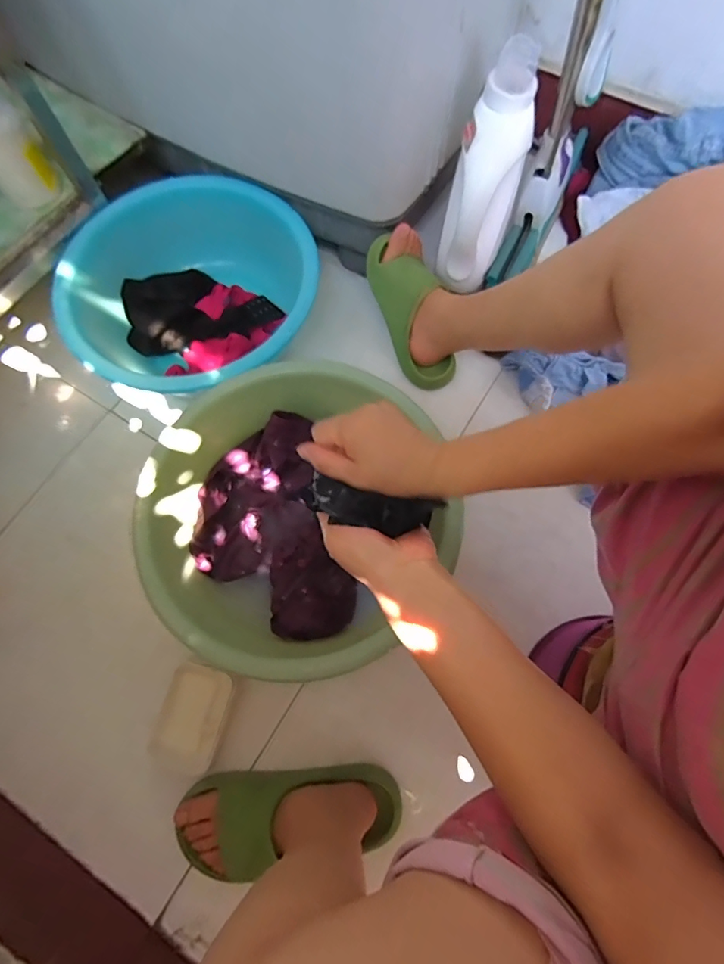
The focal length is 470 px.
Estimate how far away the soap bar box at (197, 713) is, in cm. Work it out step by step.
Opposite edges: (210, 667), (173, 772)
Real size ≈ 14.3 cm
Apparent size = √((210 - 173)² + (772 - 667)²) = 111 px
Depth = focal length · real size / apparent size = 470 · 14.3 / 111 = 60.5 cm
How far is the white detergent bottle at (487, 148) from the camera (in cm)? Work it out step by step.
Opposite edges: (527, 35), (451, 290)
Real size ≈ 37.0 cm
Apparent size = √((527 - 451)² + (290 - 35)²) = 266 px
Depth = focal length · real size / apparent size = 470 · 37.0 / 266 = 65.4 cm
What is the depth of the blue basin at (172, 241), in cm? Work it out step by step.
Opposite edges: (52, 284), (319, 284)
Real size ≈ 41.9 cm
Apparent size = 319 - 52 = 267 px
Depth = focal length · real size / apparent size = 470 · 41.9 / 267 = 73.8 cm
